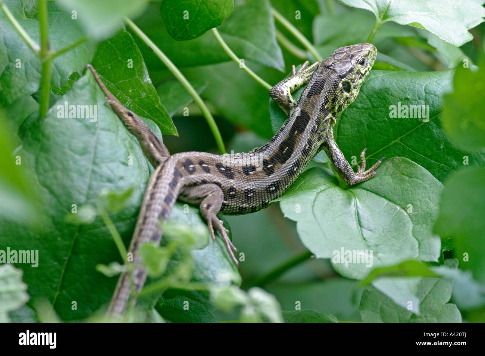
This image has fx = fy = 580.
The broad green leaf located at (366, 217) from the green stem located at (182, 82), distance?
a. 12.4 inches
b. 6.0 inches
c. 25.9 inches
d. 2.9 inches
d
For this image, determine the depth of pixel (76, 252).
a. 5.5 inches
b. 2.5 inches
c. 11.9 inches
a
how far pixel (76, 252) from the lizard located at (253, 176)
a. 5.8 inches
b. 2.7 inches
b
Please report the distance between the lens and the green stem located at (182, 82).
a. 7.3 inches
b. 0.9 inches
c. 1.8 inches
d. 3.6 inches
a
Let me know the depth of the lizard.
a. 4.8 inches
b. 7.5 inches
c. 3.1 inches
b
